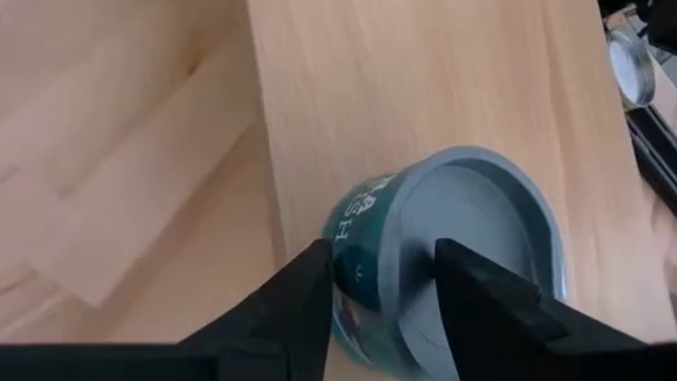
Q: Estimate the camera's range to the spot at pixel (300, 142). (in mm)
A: 122 mm
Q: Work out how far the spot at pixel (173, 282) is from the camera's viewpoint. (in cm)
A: 23.5 cm
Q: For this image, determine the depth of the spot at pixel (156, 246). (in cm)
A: 23.4 cm
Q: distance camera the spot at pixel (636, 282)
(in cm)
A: 18.9 cm
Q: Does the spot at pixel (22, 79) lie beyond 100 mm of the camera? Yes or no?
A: yes
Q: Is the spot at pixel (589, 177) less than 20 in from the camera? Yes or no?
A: yes
